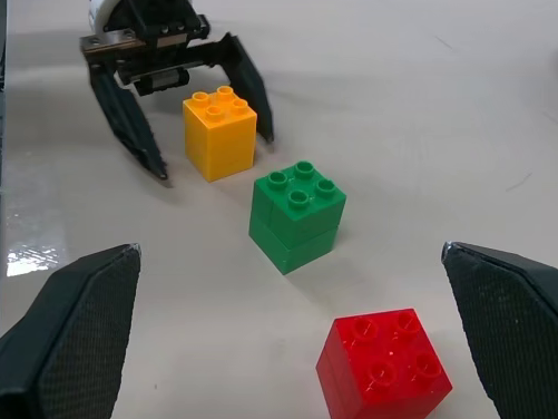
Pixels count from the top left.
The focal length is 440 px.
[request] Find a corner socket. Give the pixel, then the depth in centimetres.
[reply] Not in frame
[request] Need to know the nearer one: the surface at column 549, row 406 or the surface at column 177, row 81.
[reply] surface at column 549, row 406
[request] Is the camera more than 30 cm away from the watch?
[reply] Not in this picture
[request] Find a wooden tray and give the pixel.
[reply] Not in view
[request] Please compute the straight-line distance between the red cube at pixel column 383, row 373 and the surface at column 429, row 186. Report lengths in centimetres. Just the number.
[reply] 15.0
[request] ok so the green cube and the surface at column 245, row 407, which one is further away from the camera in this shot
[reply] green cube
